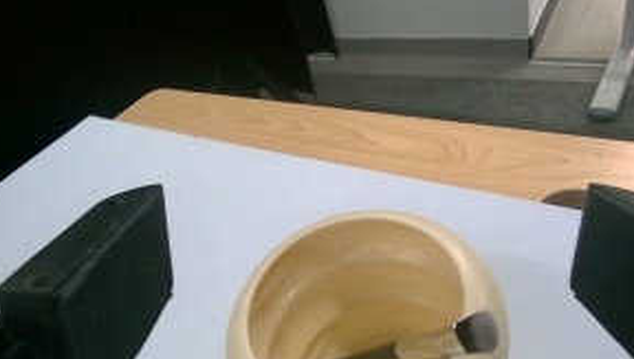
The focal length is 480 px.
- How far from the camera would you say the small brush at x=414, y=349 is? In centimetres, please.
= 13.7
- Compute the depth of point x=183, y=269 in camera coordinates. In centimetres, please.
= 34.6
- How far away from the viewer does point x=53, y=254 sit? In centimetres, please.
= 7.0
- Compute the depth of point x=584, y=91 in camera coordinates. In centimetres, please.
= 138.9
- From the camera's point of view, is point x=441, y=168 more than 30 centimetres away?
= Yes
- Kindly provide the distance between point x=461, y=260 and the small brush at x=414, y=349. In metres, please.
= 0.043
